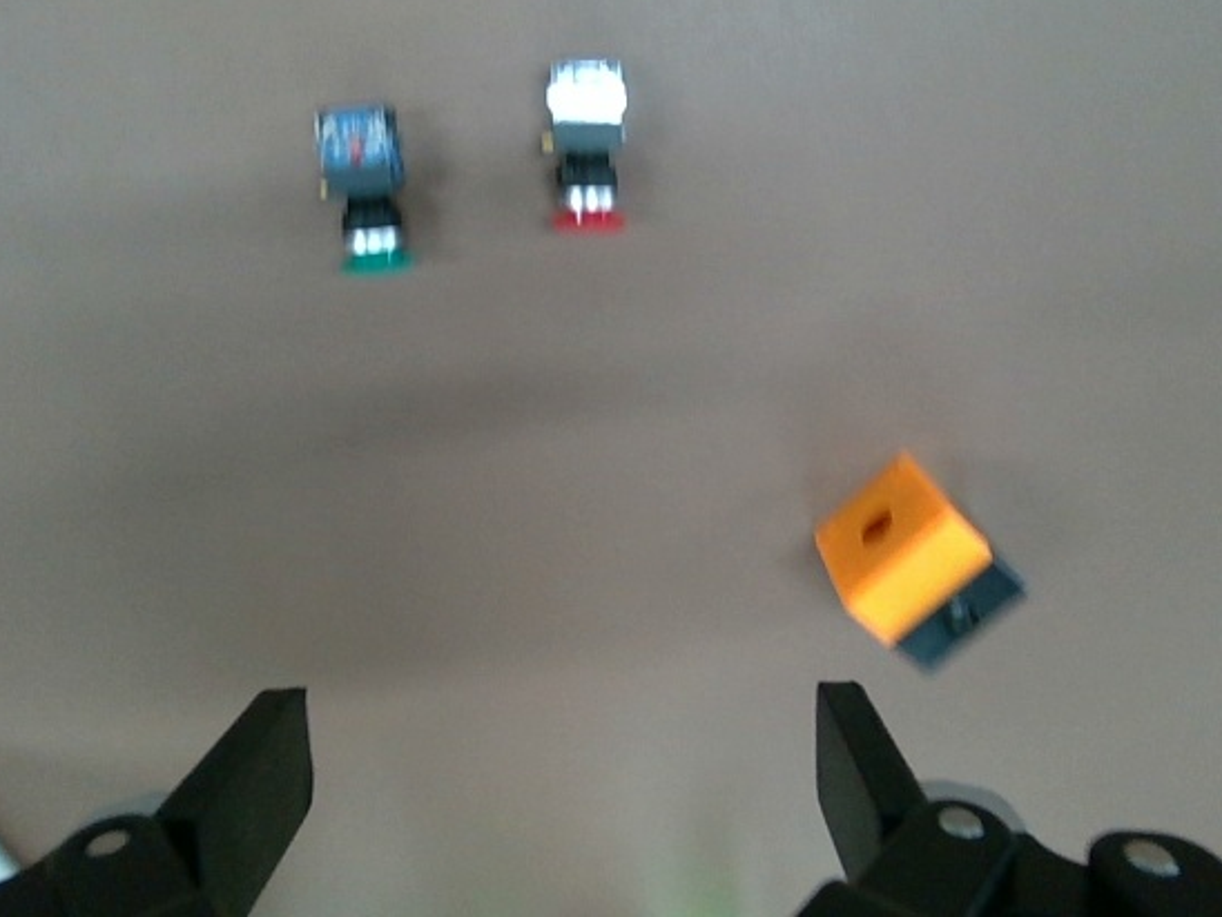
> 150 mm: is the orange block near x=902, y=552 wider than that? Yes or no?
no
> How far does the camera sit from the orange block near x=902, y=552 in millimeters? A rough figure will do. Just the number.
431
